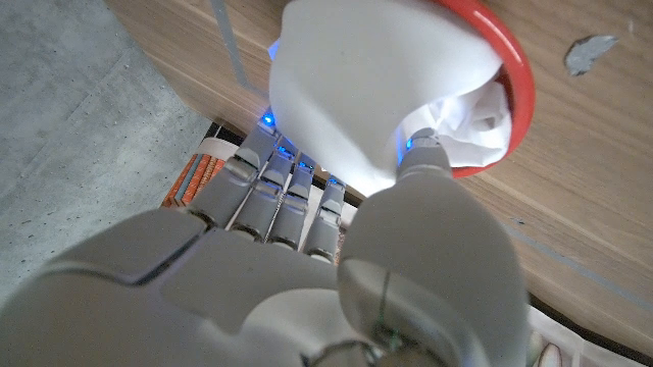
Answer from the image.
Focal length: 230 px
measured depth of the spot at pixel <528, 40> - 0.130 m.
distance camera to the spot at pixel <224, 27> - 0.245 m.
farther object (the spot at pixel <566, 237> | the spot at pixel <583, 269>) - The spot at pixel <583, 269>.
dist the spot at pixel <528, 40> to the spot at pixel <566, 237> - 0.259 m.
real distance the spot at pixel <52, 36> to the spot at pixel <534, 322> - 0.951 m.
